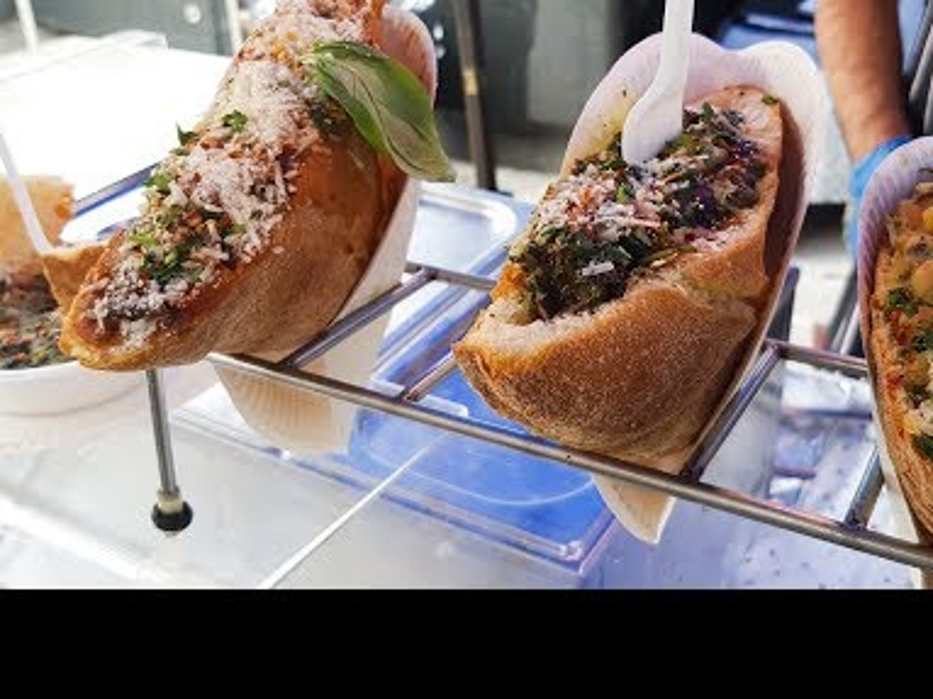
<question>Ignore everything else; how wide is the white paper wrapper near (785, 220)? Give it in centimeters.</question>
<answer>about 8.9cm</answer>
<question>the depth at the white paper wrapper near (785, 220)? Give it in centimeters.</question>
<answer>about 56.1cm</answer>
